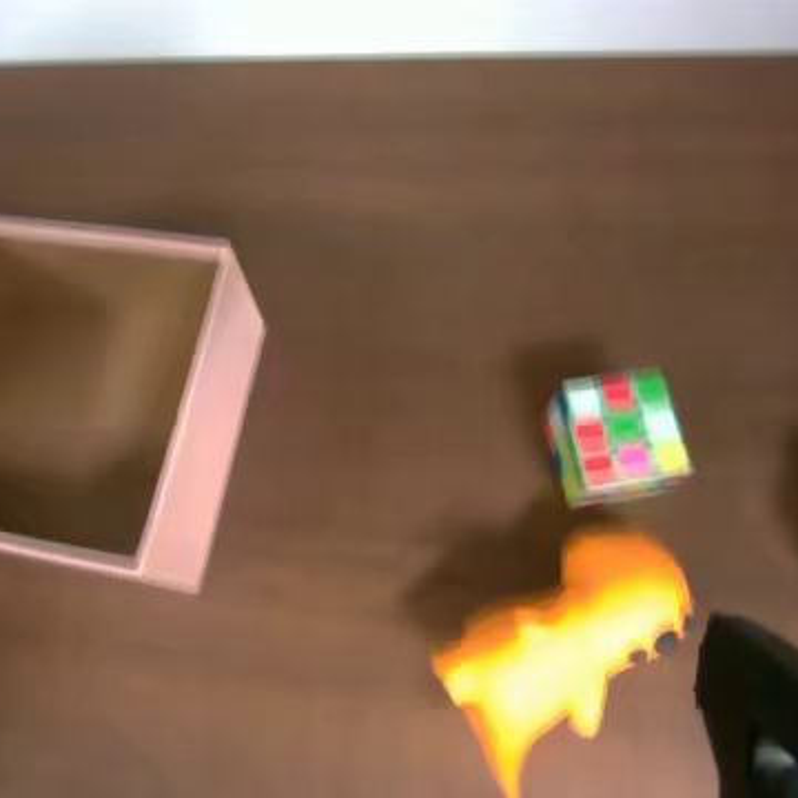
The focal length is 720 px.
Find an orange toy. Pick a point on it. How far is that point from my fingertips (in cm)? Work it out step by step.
Where the fingertips would meet: pixel (311, 660), depth ≈ 9.5 cm
Orange toy: pixel (533, 661), depth ≈ 36.0 cm
Ahead = object depth − fingertip depth = 36.0 − 9.5 = 26.5 cm
Right of the fingertips ≈ 11.1 cm
Down from the fingertips ≈ 9.8 cm
Straight-line distance = √(ahead² + right² + down²) = √(26.5² + 11.1² + 9.8²) = 30.4 cm
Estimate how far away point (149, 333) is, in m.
0.52
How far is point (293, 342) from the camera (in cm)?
50.0
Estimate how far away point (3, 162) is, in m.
0.59
